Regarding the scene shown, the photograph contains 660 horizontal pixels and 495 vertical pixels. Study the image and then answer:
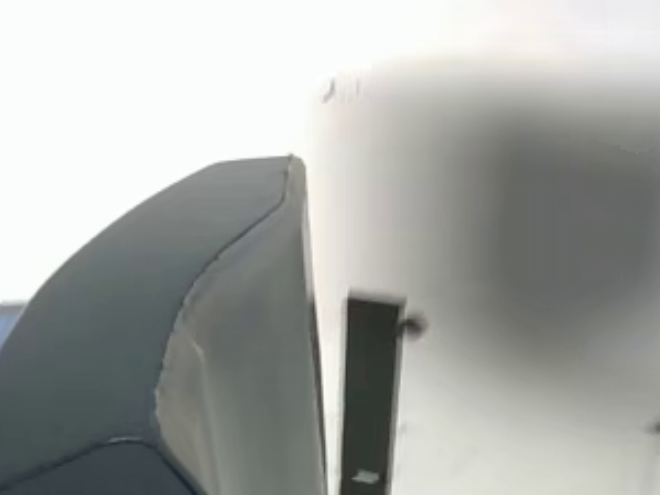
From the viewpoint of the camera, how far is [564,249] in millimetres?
275

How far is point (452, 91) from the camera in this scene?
259 mm

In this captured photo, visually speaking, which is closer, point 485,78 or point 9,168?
point 485,78

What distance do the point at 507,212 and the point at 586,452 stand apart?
0.322 feet

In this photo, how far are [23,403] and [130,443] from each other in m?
0.013

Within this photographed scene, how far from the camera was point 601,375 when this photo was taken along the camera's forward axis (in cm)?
29.4

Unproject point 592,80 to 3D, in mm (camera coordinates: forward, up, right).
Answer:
(250, 48, 75)

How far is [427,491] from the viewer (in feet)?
1.090

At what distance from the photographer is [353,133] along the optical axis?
0.889ft

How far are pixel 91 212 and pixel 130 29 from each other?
0.069 metres

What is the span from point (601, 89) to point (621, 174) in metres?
0.028

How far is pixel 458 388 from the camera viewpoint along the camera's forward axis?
30.7 cm

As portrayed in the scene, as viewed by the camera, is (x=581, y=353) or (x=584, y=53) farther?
(x=581, y=353)

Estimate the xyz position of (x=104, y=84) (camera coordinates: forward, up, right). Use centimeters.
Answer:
(27.9, 5.3, -7.4)

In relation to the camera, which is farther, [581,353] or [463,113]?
[581,353]

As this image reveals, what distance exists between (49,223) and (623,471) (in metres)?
0.225

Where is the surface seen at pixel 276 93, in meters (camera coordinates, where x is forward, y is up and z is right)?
(0.269, 0.048, -0.017)

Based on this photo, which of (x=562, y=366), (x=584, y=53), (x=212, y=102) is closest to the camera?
(x=584, y=53)

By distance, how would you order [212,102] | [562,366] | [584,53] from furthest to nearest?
[562,366]
[212,102]
[584,53]

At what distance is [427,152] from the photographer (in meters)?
0.269

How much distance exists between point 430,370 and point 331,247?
5.8 centimetres

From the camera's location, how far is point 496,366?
0.300 metres

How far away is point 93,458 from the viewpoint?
0.239 feet
